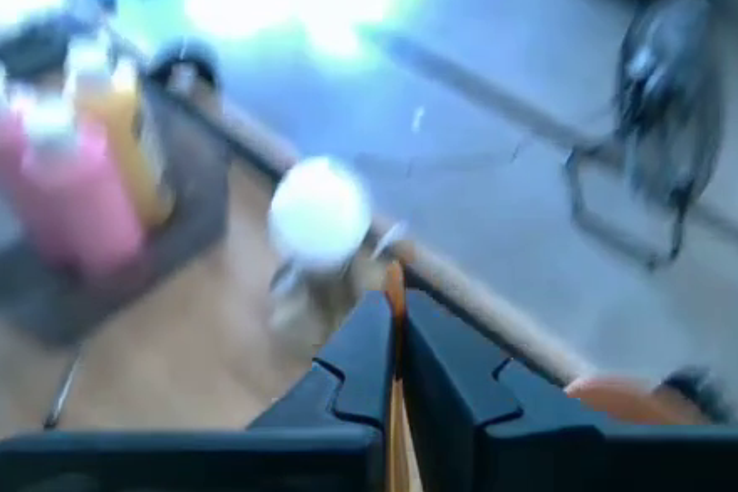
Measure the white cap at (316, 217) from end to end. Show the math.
True span ~ 6.0 cm
Edges: (290, 257), (348, 170)
Span in pixels = sqrt((348 - 290)**2 + (257 - 170)**2) = 105 px
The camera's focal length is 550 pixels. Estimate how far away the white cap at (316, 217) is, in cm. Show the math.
Distance from the camera = focal length * true span / span in pixels = 550 * 6.0 / 105 = 31.4 cm
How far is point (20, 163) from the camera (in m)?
0.332
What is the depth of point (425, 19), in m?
2.252
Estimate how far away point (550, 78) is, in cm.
205.0
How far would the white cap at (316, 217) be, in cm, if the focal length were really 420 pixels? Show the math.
Distance from the camera = focal length * true span / span in pixels = 420 * 6.0 / 105 = 24.0 cm
